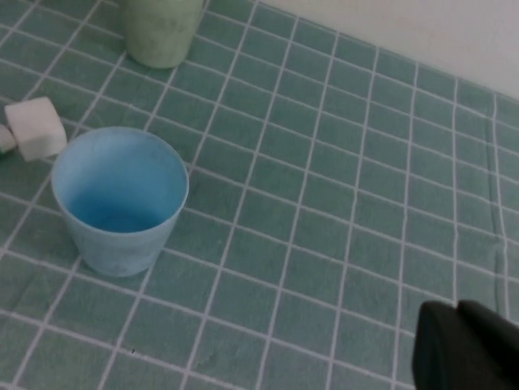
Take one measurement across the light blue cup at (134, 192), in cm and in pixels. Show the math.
Real size: about 7.8 cm
Opposite edges: (66, 222), (186, 171)
Size in the image = sqrt((186 - 66)^2 + (222 - 171)^2) = 130 px
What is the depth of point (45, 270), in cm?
34.2
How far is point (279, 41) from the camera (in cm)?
54.5
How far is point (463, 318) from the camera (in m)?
0.102
